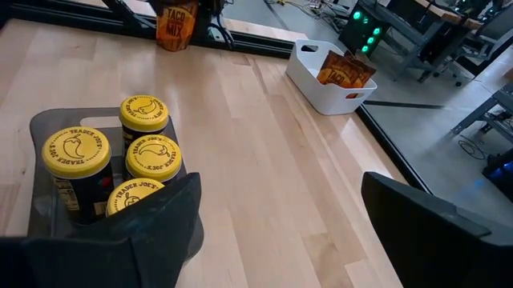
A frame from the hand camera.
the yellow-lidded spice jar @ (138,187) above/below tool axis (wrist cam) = 5.6 centimeters down
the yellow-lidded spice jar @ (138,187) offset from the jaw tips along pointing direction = 9.4 centimeters
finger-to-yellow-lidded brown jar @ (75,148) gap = 20.3 centimeters
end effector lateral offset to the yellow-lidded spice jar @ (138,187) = 10.9 centimeters to the left
